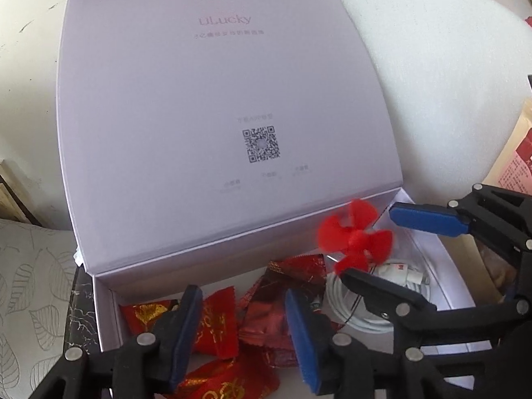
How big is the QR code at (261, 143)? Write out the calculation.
Real size ≈ 1.9 cm
Endpoints: (258, 127), (265, 160)
Apparent size = √((265 - 258)² + (160 - 127)²) = 34 px
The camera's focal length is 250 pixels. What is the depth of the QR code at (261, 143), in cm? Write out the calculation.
Depth = focal length × real size / apparent size = 250 × 1.9 / 34 = 14.0 cm
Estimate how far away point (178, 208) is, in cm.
12.5
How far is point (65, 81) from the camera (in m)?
0.102
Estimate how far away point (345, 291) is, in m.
0.150
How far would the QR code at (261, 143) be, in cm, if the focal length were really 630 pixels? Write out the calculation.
Depth = focal length × real size / apparent size = 630 × 1.9 / 34 = 35.2 cm
